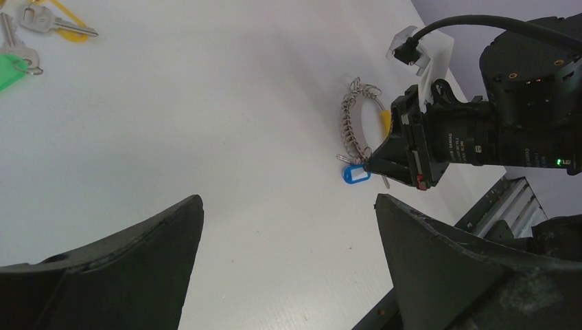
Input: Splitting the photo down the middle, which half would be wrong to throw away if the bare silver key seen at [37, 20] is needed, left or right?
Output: Left
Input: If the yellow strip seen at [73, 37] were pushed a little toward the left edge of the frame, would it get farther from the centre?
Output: Yes
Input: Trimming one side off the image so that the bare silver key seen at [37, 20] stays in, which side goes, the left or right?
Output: Right
